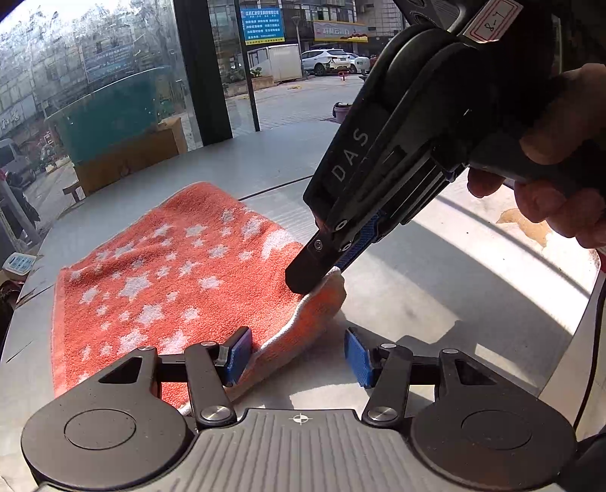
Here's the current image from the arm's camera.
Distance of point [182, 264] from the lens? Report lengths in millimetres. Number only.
235

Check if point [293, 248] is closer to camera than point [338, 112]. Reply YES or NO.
YES

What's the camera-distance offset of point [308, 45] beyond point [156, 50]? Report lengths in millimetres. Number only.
4291

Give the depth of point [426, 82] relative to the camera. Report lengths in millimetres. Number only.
67

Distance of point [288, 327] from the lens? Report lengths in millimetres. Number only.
146

